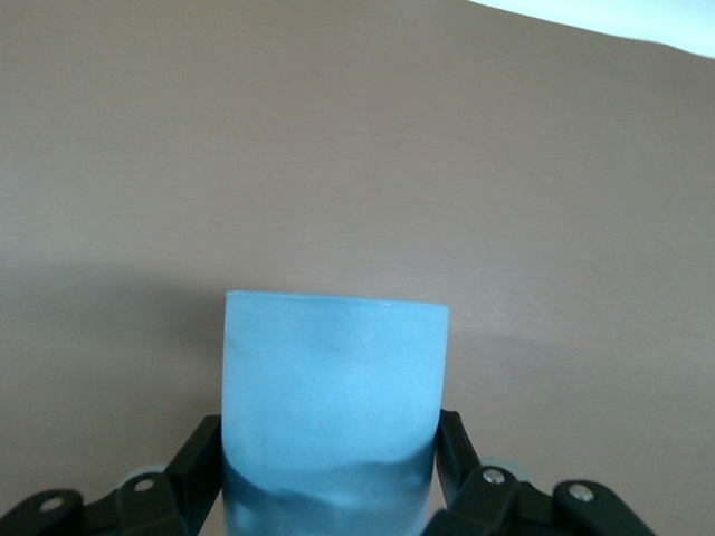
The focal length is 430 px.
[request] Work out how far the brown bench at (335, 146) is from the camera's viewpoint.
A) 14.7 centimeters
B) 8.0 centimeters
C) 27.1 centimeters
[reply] C
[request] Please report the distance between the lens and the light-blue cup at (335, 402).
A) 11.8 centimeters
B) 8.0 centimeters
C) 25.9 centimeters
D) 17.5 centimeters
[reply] A
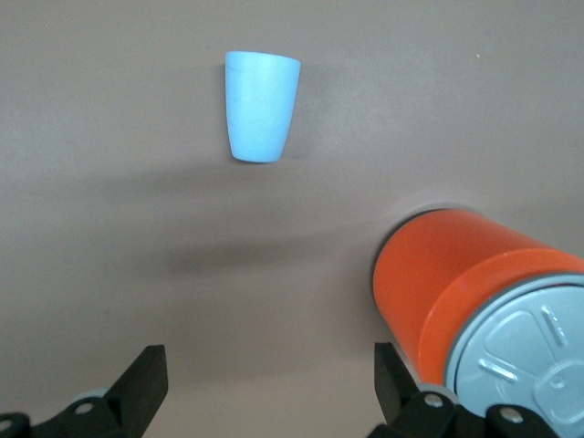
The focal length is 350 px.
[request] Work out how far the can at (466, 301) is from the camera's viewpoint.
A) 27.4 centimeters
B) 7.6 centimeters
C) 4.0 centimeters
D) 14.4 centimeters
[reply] A
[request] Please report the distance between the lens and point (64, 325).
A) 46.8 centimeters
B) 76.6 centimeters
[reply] A
